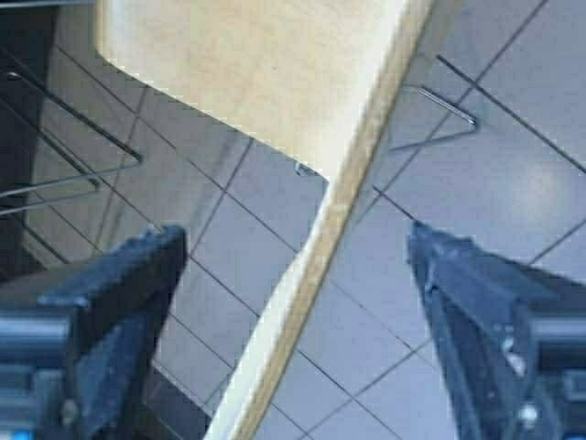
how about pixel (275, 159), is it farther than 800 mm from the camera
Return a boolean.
true
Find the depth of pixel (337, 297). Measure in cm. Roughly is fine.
133 cm
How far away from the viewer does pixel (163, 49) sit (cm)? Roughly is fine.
66 cm
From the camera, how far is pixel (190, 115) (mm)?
1272 mm
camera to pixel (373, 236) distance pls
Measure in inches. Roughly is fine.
47 in
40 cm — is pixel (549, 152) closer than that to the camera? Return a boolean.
false
